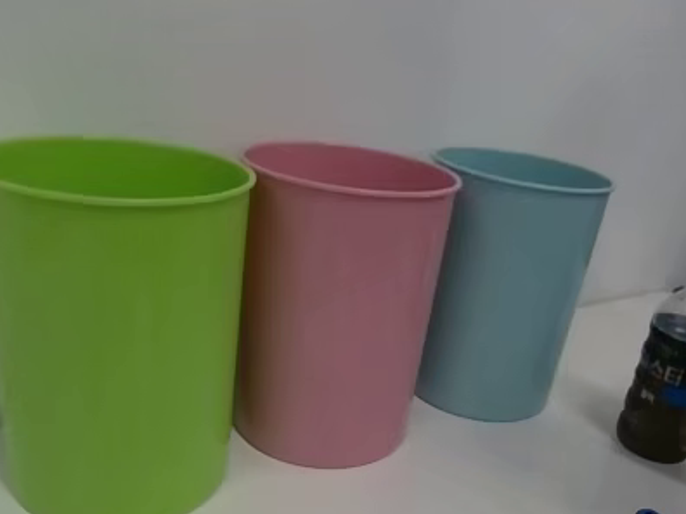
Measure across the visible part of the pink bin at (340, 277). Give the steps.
True size ≈ 26.1 cm
Edges: (342, 465), (353, 147)
Size in pixels = √((353 − 342)² + (465 − 147)²) = 318 px
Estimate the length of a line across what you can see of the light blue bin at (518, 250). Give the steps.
True size ≈ 26.1 cm
Edges: (504, 419), (525, 154)
Size in pixels = √((525 − 504)² + (419 − 154)²) = 266 px
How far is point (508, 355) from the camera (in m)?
0.592
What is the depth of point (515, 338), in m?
0.584
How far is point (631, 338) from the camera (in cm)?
85.4
